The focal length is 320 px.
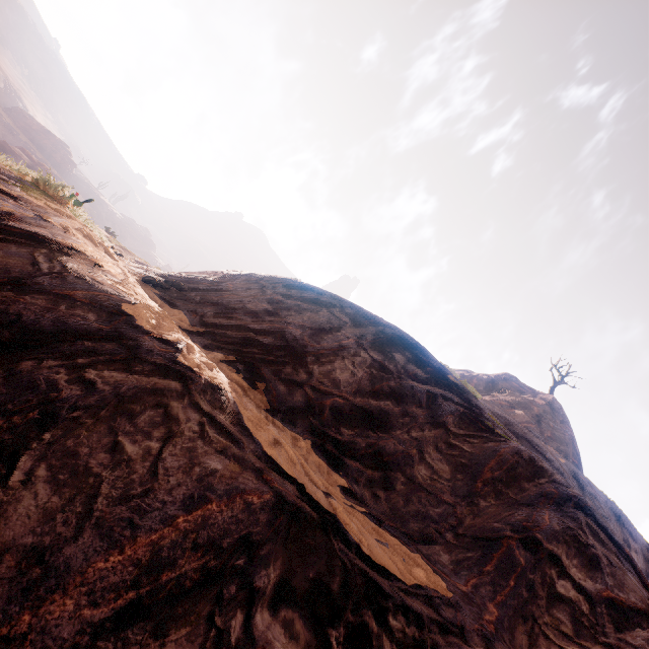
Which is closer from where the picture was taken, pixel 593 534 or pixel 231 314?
pixel 593 534

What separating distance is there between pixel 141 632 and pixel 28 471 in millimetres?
754

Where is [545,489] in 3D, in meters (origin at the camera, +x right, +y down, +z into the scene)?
(2.36, 1.76, 3.47)

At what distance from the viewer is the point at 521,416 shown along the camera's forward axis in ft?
69.5

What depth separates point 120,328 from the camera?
6.61 ft

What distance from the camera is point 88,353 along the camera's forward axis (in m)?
1.77

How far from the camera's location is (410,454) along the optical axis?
3668 millimetres

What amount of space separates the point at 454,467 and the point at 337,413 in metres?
1.45

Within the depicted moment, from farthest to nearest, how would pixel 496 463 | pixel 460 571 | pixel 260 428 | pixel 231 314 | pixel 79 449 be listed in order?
1. pixel 231 314
2. pixel 496 463
3. pixel 460 571
4. pixel 260 428
5. pixel 79 449

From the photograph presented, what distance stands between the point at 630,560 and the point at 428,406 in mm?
2287

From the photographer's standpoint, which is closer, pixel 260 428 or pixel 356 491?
pixel 260 428

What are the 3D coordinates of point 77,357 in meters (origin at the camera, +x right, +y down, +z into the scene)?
(-1.31, 0.18, 1.72)

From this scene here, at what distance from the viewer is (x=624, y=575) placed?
2.55m

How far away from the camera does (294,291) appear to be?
20.5ft

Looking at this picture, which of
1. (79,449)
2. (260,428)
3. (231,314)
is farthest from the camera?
(231,314)

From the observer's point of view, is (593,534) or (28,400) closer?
(28,400)

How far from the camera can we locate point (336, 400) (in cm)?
394

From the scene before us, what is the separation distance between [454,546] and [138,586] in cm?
247

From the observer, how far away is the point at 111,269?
9.46 ft

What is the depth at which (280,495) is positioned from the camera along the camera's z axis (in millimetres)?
1699

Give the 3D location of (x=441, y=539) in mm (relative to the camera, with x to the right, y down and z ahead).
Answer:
(993, 1827, 2752)

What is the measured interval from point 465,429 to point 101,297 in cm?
428

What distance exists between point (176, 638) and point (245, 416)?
108 centimetres
